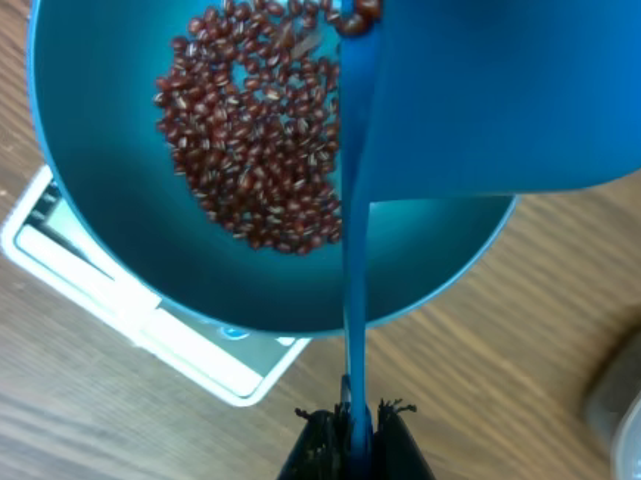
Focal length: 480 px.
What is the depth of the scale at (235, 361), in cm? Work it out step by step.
Physical size ≈ 15.5 cm
Edge pixels: (14, 205), (278, 378)
Size in the image = sqrt((278 - 14)^2 + (378 - 205)^2) = 316 px
Depth = focal length * physical size / size in the image = 480 * 15.5 / 316 = 23.5 cm
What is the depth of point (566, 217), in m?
0.285
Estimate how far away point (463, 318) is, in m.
0.285
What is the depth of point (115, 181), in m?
0.178
